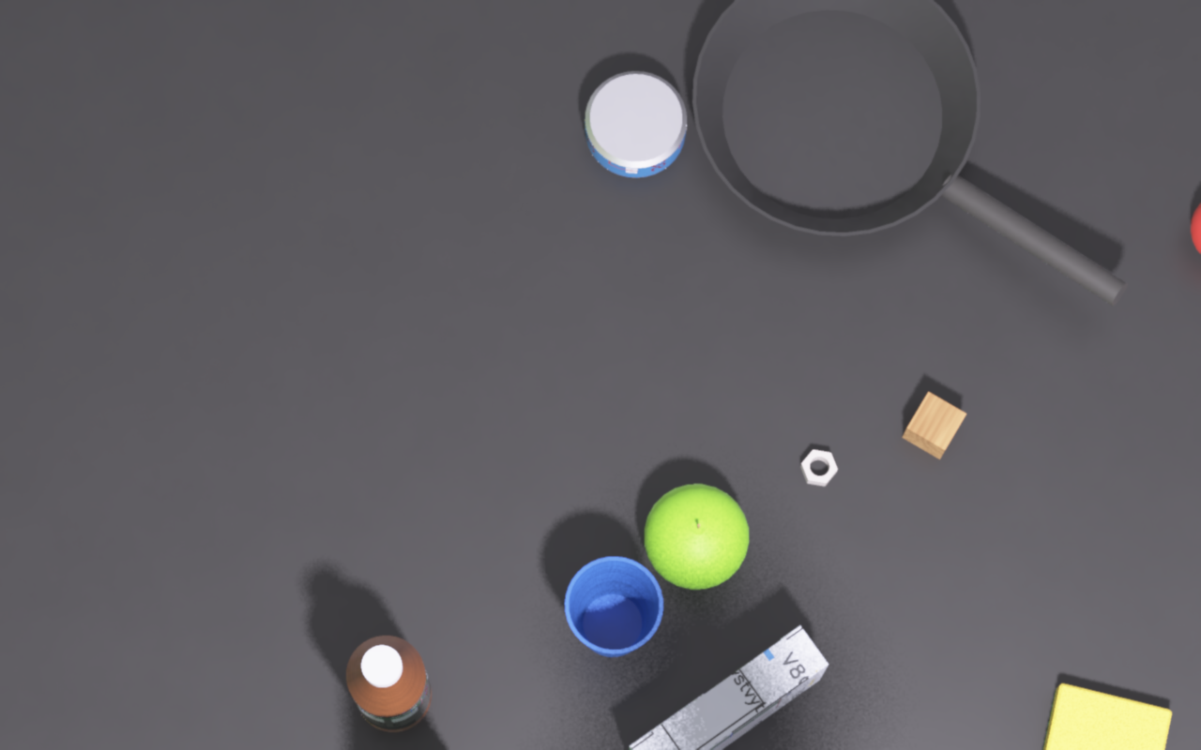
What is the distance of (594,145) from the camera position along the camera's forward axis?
252.4 centimetres

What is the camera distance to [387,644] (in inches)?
91.40

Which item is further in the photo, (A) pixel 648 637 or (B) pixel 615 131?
(B) pixel 615 131

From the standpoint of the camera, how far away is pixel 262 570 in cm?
246.8

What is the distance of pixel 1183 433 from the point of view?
2.503 metres

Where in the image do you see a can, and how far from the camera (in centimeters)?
[635, 124], 252.5 centimeters

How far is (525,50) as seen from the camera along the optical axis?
2.577 m

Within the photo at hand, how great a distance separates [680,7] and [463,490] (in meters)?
0.458

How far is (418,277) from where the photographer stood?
2528 millimetres

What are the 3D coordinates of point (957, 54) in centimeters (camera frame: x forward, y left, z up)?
(254.2, -29.9, 26.9)

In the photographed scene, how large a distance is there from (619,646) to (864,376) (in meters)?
0.304

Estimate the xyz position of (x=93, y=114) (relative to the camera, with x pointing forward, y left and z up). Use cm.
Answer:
(255.9, 42.8, 22.0)

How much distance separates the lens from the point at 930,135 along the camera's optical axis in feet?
8.392

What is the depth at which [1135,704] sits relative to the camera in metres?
2.421

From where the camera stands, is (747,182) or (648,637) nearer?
(648,637)

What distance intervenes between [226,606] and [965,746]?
1.996 feet

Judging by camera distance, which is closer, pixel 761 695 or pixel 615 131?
pixel 761 695

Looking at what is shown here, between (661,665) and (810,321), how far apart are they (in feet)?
1.031

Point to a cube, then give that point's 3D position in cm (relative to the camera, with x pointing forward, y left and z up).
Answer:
(934,425), at (246.6, -27.1, -4.1)
